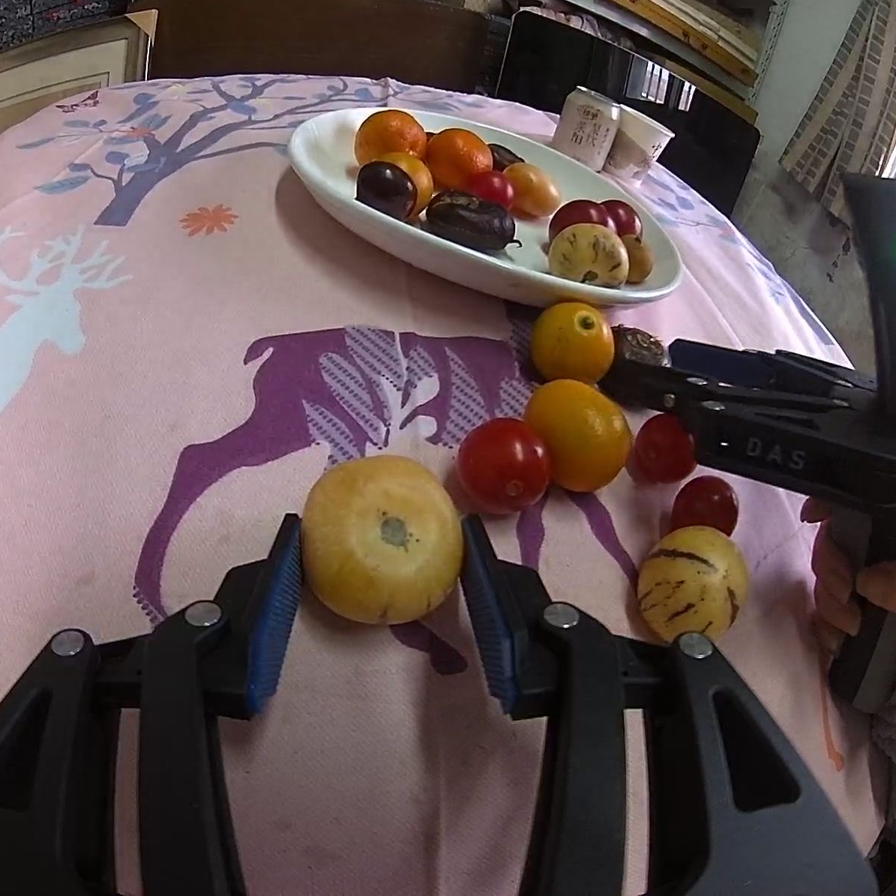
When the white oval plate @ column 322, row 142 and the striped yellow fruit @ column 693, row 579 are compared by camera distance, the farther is the white oval plate.
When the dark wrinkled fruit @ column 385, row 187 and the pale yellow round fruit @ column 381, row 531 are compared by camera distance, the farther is the dark wrinkled fruit.
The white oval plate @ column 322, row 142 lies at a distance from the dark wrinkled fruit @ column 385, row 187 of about 11.2 cm.
